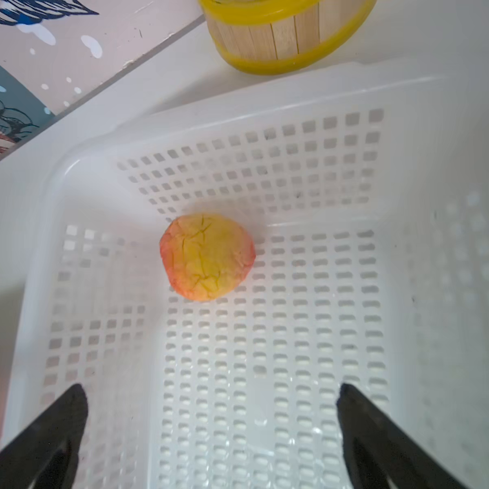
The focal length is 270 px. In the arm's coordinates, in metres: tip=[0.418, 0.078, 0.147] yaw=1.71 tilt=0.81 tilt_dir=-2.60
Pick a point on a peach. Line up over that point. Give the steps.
Peach: pixel (206, 256)
Going straight down, the gripper lands at: (273, 357)
Error right in the image ≈ -0.031 m
Error up in the image ≈ 0.063 m
Image right, in the arm's axes = (cos(yaw), sin(yaw)) = (cos(1.71), sin(1.71)) = (-0.139, 0.990)
Image up, in the arm's axes = (-sin(yaw), cos(yaw)) = (-0.990, -0.139)
Move = error right × image right + error up × image up = -0.031 × (-0.139, 0.990) + 0.063 × (-0.990, -0.139) = (-0.058, -0.039) m
New position = tip + move = (0.418, 0.078) + (-0.058, -0.039) = (0.360, 0.039) m
Length of the move = √((-0.058)² + (-0.039)²) = 0.070 m
Lined up before the move (within 0.02 m)? 0.070 ≥ 0.02, so no
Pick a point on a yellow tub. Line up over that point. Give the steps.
Yellow tub: pixel (282, 38)
Going straight down, the gripper lands at: (273, 357)
Error right in the image ≈ 0.026 m
Error up in the image ≈ 0.230 m
Image right, in the arm's axes = (cos(yaw), sin(yaw)) = (cos(1.71), sin(1.71)) = (-0.139, 0.990)
Image up, in the arm's axes = (-sin(yaw), cos(yaw)) = (-0.990, -0.139)
Move = error right × image right + error up × image up = 0.026 × (-0.139, 0.990) + 0.230 × (-0.990, -0.139) = (-0.231, -0.006) m
New position = tip + move = (0.418, 0.078) + (-0.231, -0.006) = (0.187, 0.072) m
Length of the move = √((-0.231)² + (-0.006)²) = 0.231 m
Lined up before the move (within 0.02 m)? 0.231 ≥ 0.02, so no
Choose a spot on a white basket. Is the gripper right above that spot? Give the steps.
White basket: pixel (58, 183)
Going straight down, the gripper lands at: (273, 357)
Error right in the image ≈ -0.127 m
Error up in the image ≈ 0.111 m
Image right, in the arm's axes = (cos(yaw), sin(yaw)) = (cos(1.71), sin(1.71)) = (-0.139, 0.990)
Image up, in the arm's axes = (-sin(yaw), cos(yaw)) = (-0.990, -0.139)
Move = error right × image right + error up × image up = -0.127 × (-0.139, 0.990) + 0.111 × (-0.990, -0.139) = (-0.092, -0.141) m
New position = tip + move = (0.418, 0.078) + (-0.092, -0.141) = (0.326, -0.063) m
Length of the move = √((-0.092)² + (-0.141)²) = 0.168 m
Lined up (within 0.02 m)? 0.168 ≥ 0.02, so no
